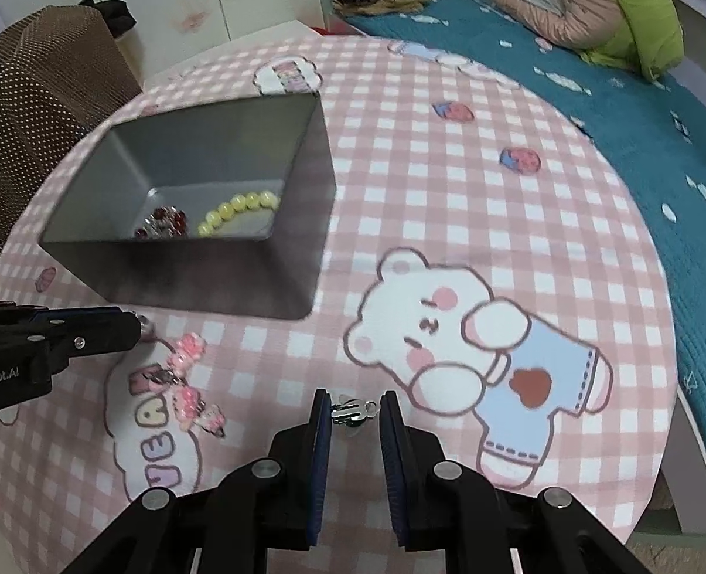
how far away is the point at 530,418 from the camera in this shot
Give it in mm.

142 millimetres

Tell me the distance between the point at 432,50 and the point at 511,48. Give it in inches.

32.5 inches

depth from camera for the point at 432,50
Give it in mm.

299 millimetres

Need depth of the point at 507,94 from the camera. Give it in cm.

25.8 centimetres

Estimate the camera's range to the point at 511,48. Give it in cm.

83.9 centimetres

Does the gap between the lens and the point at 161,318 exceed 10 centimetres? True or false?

true

